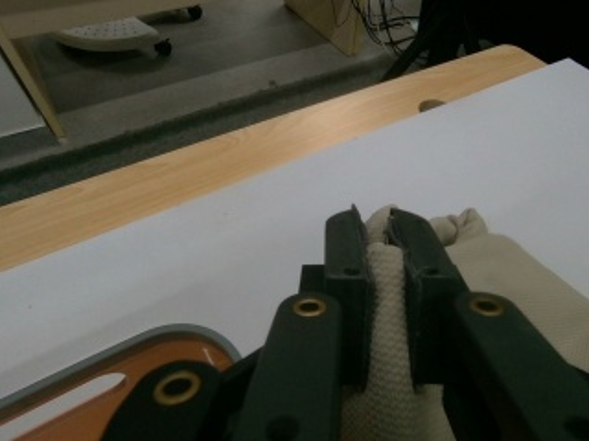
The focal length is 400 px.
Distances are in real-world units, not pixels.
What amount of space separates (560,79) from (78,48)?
1.745 m

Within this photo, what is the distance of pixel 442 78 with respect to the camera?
0.556 metres

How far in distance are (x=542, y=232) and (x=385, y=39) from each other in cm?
160.2

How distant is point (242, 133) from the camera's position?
471 mm

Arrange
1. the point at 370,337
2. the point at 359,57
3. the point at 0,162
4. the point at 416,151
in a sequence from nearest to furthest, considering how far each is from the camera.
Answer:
1. the point at 370,337
2. the point at 416,151
3. the point at 0,162
4. the point at 359,57

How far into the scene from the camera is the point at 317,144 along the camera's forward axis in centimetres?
46.2

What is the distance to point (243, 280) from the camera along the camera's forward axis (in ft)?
1.079

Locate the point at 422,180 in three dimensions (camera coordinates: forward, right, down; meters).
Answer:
(0.399, 0.131, -0.041)

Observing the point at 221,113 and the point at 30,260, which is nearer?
the point at 30,260

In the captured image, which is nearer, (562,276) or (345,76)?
(562,276)

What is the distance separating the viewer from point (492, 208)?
37.6 centimetres

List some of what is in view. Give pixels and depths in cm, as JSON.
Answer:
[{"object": "beige cloth", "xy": [389, 304], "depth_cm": 8.8}]

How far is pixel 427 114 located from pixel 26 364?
44.6 centimetres

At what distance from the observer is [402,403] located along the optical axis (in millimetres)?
80

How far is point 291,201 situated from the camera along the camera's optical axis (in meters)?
0.382

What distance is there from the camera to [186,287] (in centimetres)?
32.5

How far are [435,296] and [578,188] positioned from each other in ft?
1.380

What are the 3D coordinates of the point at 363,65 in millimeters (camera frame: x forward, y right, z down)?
(1630, 287, -644)
